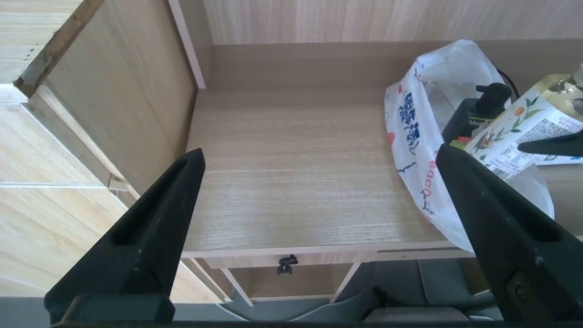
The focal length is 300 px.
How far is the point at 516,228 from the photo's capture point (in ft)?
0.284

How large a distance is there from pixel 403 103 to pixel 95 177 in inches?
17.86

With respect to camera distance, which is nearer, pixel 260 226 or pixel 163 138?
pixel 260 226

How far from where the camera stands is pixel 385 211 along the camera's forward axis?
456 millimetres

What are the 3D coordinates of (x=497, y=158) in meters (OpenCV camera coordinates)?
(0.246, -0.016, 0.353)

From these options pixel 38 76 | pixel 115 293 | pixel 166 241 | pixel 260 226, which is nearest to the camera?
pixel 115 293

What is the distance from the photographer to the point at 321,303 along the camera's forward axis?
1049mm

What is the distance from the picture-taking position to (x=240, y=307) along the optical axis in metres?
1.041

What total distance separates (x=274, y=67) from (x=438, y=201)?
421 mm

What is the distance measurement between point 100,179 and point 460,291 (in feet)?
3.867

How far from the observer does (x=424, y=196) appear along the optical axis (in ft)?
1.358

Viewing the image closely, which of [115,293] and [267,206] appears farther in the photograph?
[267,206]

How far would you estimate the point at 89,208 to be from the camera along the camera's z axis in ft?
1.302

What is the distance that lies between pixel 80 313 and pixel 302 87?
57.7 cm

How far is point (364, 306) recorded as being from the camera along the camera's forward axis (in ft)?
3.420

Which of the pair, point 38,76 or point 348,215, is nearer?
point 38,76

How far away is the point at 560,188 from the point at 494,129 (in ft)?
0.818

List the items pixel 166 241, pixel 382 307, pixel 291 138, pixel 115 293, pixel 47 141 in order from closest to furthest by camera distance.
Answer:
1. pixel 115 293
2. pixel 166 241
3. pixel 47 141
4. pixel 291 138
5. pixel 382 307

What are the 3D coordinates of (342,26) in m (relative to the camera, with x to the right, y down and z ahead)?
(0.117, -0.317, 0.653)

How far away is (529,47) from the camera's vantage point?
2.255 feet

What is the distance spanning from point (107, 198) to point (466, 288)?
1.177m

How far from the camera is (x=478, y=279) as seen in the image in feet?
3.396

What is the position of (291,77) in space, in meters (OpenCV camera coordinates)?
(0.003, -0.194, 0.619)
